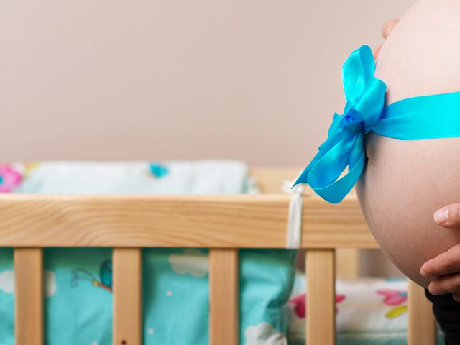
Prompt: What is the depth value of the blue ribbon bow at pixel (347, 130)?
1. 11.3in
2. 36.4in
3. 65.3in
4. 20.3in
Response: 2. 36.4in

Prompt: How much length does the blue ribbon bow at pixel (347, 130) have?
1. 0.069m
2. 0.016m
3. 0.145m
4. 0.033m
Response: 3. 0.145m

